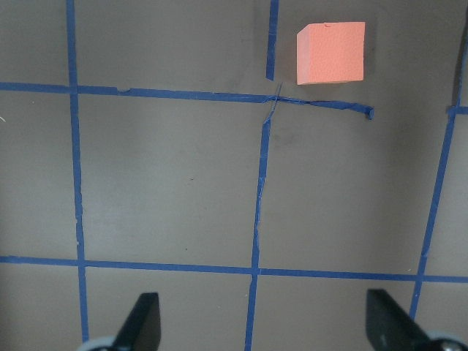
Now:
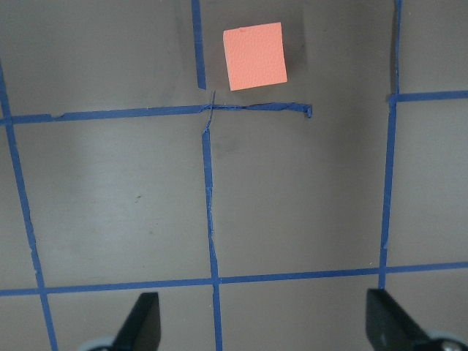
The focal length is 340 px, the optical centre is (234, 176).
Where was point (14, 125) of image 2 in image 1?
[79, 94]
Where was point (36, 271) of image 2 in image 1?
[78, 243]
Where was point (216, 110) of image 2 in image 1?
[280, 102]
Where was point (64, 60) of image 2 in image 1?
[139, 36]
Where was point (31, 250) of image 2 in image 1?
[76, 221]
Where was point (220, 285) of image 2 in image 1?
[259, 276]
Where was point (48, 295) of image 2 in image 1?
[86, 268]
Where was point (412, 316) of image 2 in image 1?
[441, 327]
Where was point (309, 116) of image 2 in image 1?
[370, 118]
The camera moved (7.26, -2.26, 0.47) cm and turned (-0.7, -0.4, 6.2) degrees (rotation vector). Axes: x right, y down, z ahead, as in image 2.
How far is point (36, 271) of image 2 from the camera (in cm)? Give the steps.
Match in image 1: (78, 243)
Lens distortion: small
Without the rotation = (78, 243) rotated by (0.7, 0.4, -6.2) degrees = (89, 255)
Parallax in x = 89 - 36 = 53 px
Pixels from centre = 89 - 234 = -145 px
Depth = (focal length · move right - pixels from centre · move ahead) / parallax = (340 · 7.26 - (-145) · 0.47) / 53 = (2468.4 - (-68.15)) / 53 = 2536.55 / 53 = 47.9 cm
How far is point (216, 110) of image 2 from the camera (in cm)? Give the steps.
Match in image 1: (280, 102)
Lens distortion: small
Without the rotation = (280, 102) rotated by (0.7, 0.4, -6.2) degrees = (274, 93)
Parallax in x = 274 - 216 = 58 px
Pixels from centre = 274 - 234 = 40 px
Depth = (focal length · move right - pixels from centre · move ahead) / parallax = (340 · 7.26 - 40 · 0.47) / 58 = (2468.4 - 18.8) / 58 = 2449.6 / 58 = 42.2 cm
